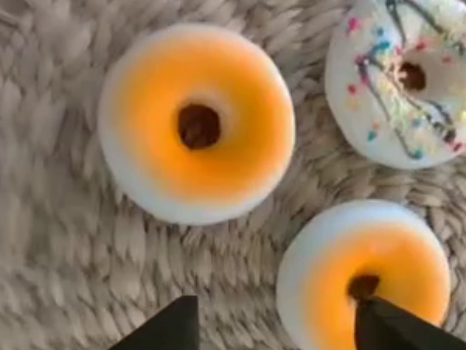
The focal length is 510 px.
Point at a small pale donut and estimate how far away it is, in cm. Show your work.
Pixel: (196, 109)
Edge pixels: (196, 25), (196, 223)
Apparent size = 223 - 25 = 198 px
True size ≈ 4.7 cm
Depth = focal length × true size / apparent size = 510 × 4.7 / 198 = 12.1 cm
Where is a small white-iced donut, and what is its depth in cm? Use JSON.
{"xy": [413, 61], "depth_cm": 13.2}
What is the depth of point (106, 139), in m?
0.12
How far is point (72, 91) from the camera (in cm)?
13.3
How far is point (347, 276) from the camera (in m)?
0.14
